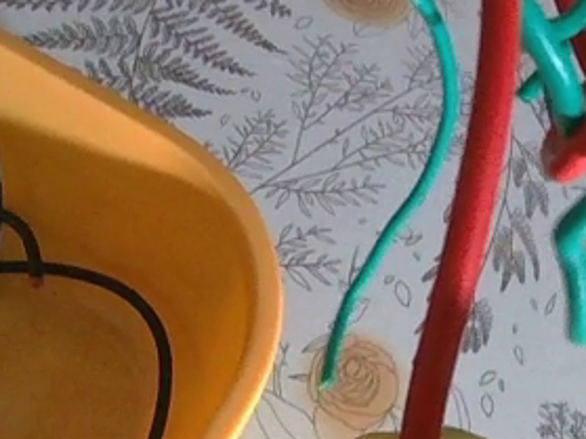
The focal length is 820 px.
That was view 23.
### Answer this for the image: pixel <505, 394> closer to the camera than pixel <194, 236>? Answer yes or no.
no

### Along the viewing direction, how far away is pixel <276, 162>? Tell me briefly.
Somewhere near 276 millimeters.

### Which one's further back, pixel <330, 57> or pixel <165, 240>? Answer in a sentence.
Pixel <330, 57> is further away.

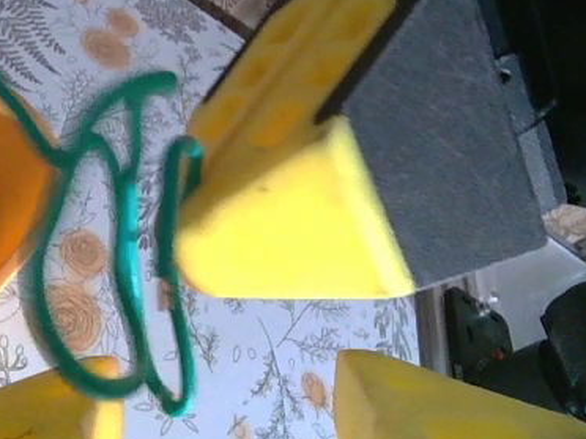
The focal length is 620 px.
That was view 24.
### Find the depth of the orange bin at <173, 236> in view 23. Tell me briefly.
201 millimeters or so.

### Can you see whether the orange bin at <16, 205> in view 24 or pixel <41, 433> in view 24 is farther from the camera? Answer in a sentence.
I think the orange bin at <16, 205> in view 24.

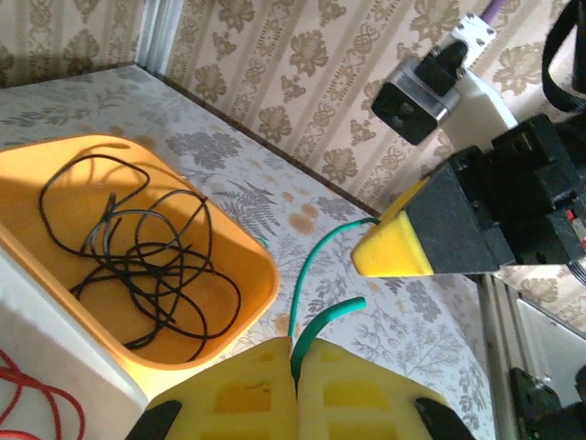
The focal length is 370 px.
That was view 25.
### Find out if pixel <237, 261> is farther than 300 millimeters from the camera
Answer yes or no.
yes

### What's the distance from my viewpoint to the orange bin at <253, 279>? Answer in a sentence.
It's roughly 360 millimeters from the lens.

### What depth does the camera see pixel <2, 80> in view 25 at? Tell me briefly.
Looks like 461 millimeters.

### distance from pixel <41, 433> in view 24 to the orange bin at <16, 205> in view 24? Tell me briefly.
approx 240 millimeters

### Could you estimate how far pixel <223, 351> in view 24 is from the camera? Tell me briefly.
Somewhere near 356 millimeters.

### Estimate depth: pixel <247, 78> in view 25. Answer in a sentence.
I'd say 654 millimeters.

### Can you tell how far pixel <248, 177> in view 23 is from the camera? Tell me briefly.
Somewhere near 270 millimeters.

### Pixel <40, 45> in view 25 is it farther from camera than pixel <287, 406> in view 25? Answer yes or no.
yes

